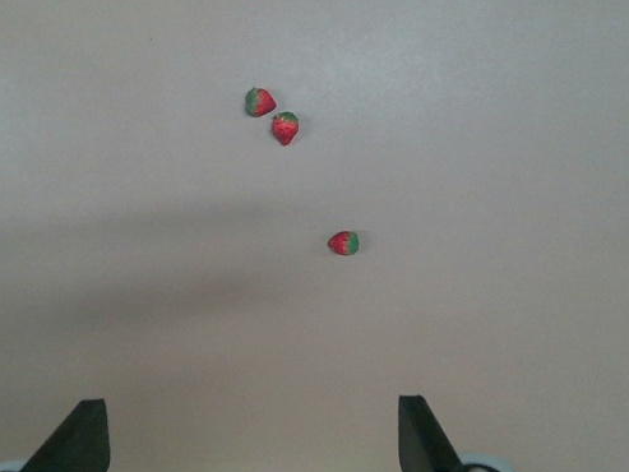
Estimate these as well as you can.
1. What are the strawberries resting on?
The strawberries are resting on a plain, pale greyish surface.
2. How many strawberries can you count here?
Three strawberries
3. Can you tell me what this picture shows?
It shows a few red strawberries with green tops on a plain pale surface, with two dark gripper fingers at the bottom edge.
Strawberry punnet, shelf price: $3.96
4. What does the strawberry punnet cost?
The strawberry punnet costs $3.96.
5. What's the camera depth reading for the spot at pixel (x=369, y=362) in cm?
~67.5 cm.
